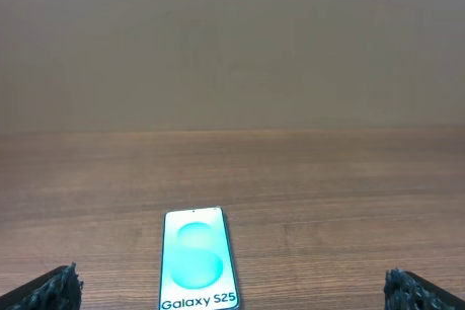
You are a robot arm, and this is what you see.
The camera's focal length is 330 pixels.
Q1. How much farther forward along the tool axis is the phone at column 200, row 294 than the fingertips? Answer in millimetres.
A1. 139 mm ahead.

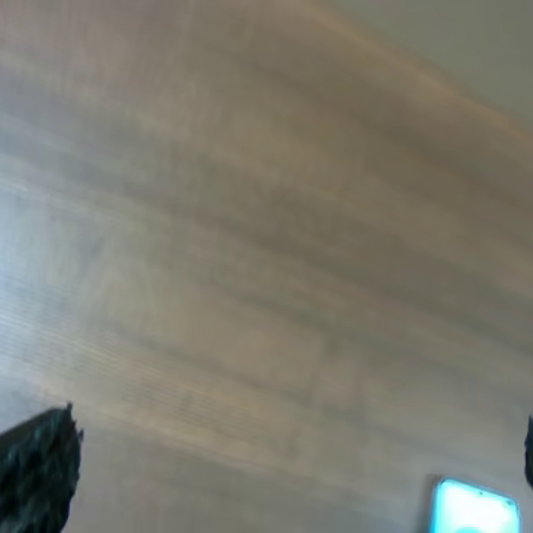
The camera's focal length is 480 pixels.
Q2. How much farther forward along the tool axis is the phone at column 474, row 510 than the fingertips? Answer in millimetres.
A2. 161 mm ahead.

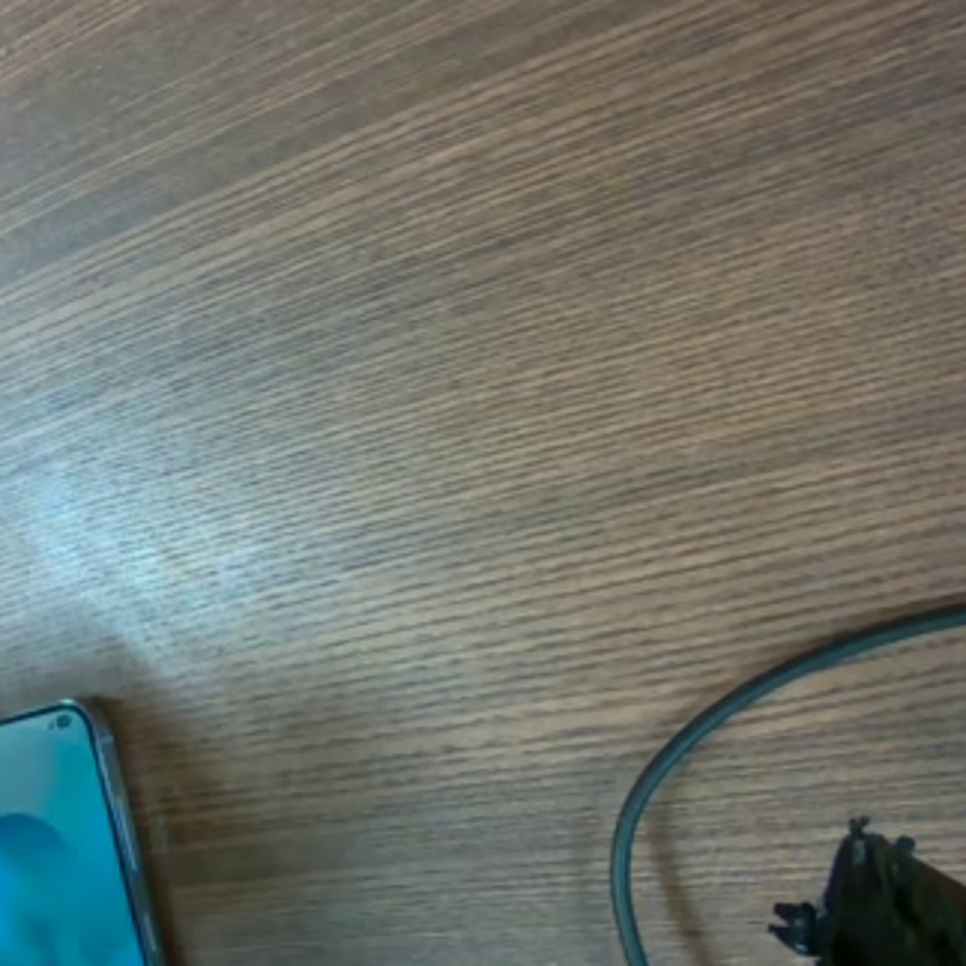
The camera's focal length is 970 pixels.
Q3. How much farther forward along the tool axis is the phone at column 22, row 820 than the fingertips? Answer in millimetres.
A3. 129 mm ahead.

